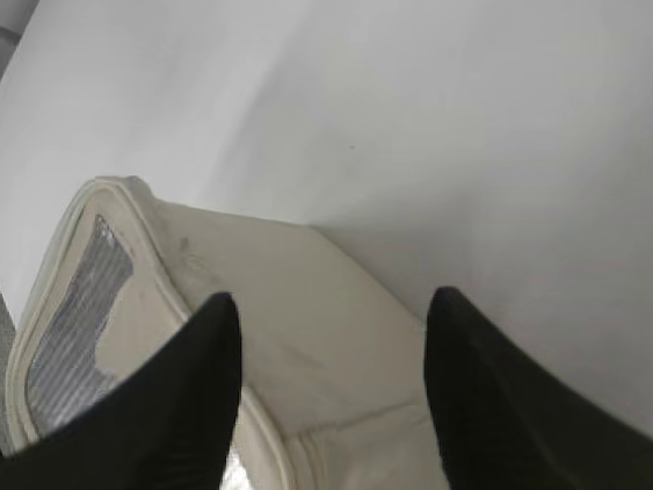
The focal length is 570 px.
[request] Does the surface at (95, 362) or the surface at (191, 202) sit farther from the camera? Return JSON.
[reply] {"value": "surface at (191, 202)"}
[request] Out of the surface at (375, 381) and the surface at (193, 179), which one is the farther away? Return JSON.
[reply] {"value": "surface at (193, 179)"}
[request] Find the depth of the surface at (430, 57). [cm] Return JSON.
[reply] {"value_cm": 31.0}
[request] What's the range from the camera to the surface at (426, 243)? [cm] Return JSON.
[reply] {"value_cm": 30.3}
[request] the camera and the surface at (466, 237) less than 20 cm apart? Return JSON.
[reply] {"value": false}
